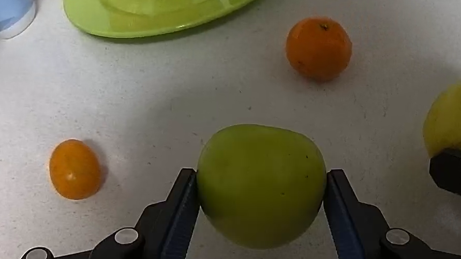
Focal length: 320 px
Q: To slide the small orange located at (75, 169) until it touches the green apple, which way, left or right, must the small orange located at (75, 169) be pushed as seen in the image?
(A) left
(B) right
A: (B)
Q: Sorting objects by depth in ascending order, with depth measured from the camera, which comes first, the large orange located at (318, 50) or the green apple?
(A) the green apple
(B) the large orange
A: (A)
Q: If the screen darkens row by row starting at the bottom, which of the green apple or the large orange located at (318, 50) goes dark first?
(A) the large orange
(B) the green apple
A: (B)
Q: At a constant speed, which of the small orange located at (75, 169) or the green apple would the camera reach later if heading straight for it?
(A) the small orange
(B) the green apple
A: (A)
Q: If this photo were rotated a quarter turn clockwise, would the green apple end up above or below the small orange located at (75, 169)?
(A) above
(B) below
A: (B)
Q: In a horizontally flipped, selfie-style version of this photo, is the large orange located at (318, 50) on the left or right?
(A) left
(B) right
A: (A)
